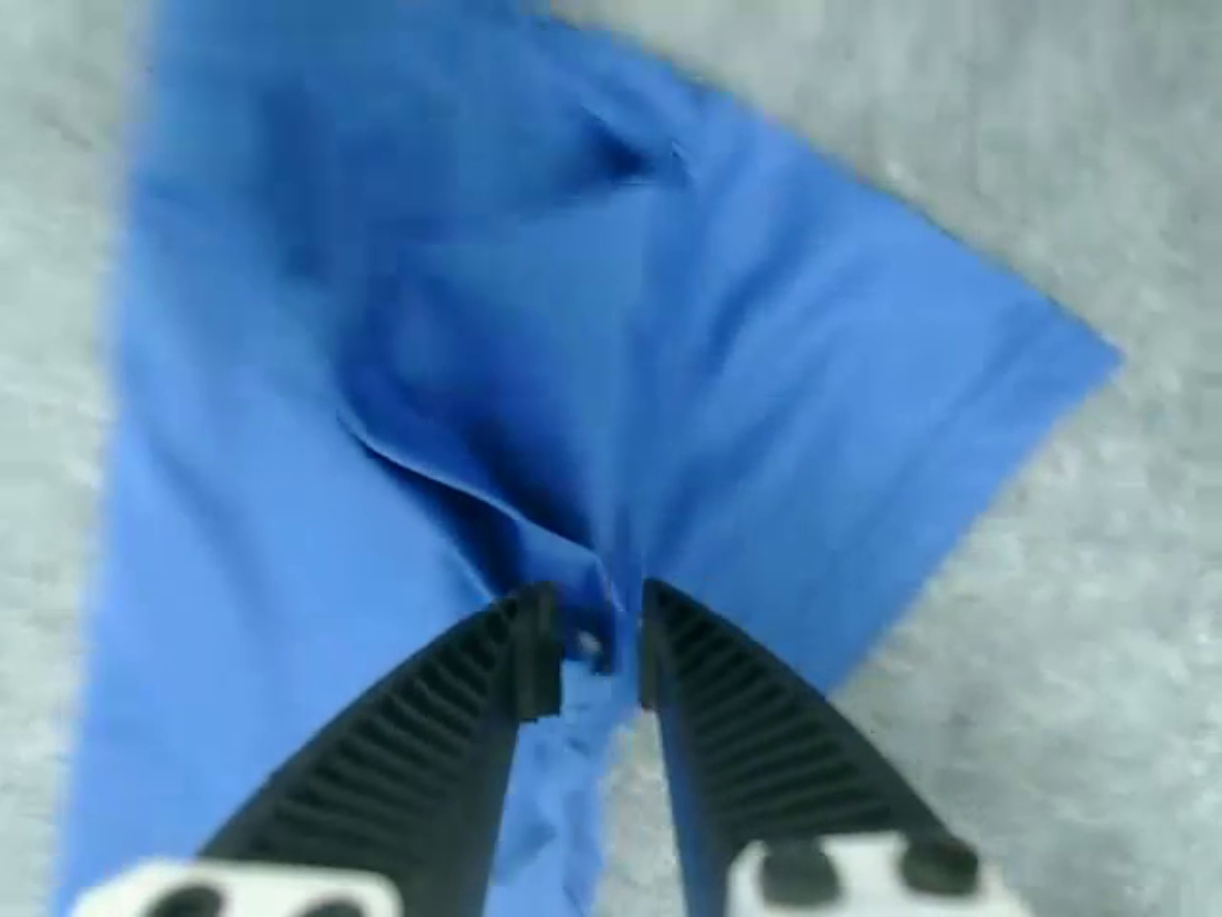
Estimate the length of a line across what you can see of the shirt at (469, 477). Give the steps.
True span ≈ 20.1 cm
Opposite edges: (109, 439), (962, 529)
Span in pixels = √((962 - 109)² + (529 - 439)²) = 858 px
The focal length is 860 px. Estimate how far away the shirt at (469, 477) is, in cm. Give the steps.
Depth = focal length × true span / span in pixels = 860 × 20.1 / 858 = 20.1 cm
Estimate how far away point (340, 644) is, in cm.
21.5
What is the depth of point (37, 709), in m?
0.232
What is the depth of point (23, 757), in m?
0.237
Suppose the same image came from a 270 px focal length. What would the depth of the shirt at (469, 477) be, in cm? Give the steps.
Depth = focal length × true span / span in pixels = 270 × 20.1 / 858 = 6.3 cm
